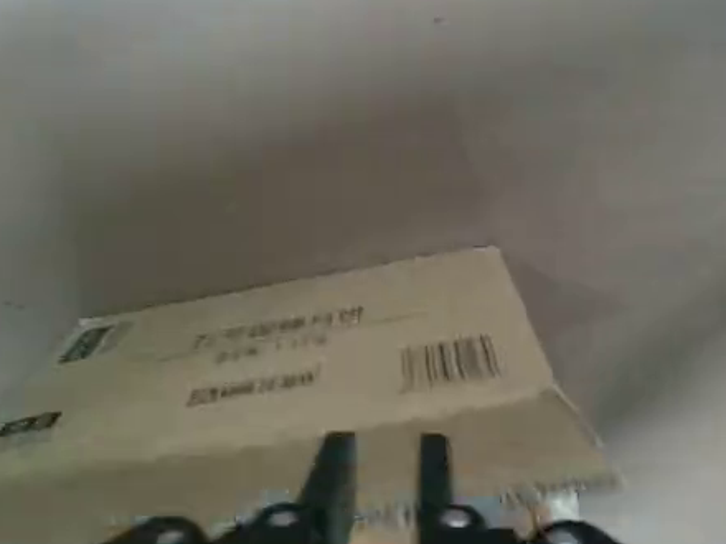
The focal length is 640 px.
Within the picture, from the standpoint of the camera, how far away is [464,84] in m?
0.448

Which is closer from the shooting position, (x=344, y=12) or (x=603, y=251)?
(x=344, y=12)

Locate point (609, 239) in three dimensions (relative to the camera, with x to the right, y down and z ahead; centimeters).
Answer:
(19.6, -2.6, 49.1)

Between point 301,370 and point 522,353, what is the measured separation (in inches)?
5.15

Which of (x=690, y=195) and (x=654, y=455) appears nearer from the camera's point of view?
(x=690, y=195)

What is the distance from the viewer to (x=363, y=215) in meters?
0.490

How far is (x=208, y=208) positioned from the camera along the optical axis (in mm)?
492

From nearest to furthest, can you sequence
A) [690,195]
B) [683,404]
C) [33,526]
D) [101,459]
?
[33,526] < [101,459] < [690,195] < [683,404]

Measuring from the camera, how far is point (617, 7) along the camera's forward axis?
0.423 metres

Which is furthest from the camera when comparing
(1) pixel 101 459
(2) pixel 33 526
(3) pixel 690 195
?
(3) pixel 690 195

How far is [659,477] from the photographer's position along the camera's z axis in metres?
0.587

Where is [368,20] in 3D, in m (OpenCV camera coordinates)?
(0.005, -0.171, 0.433)

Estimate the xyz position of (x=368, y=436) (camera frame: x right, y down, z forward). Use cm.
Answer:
(0.4, 8.0, 31.4)

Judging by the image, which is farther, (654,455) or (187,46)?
(654,455)

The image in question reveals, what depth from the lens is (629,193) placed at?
0.475 m

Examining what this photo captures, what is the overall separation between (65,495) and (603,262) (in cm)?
39.6

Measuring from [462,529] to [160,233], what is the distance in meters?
0.437

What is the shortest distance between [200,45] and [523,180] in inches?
9.79

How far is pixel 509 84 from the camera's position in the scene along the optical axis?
0.446 meters

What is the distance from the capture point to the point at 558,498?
25.6cm

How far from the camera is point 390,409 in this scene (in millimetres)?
330

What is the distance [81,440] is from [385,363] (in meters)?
0.172

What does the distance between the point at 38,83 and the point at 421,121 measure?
0.870 feet
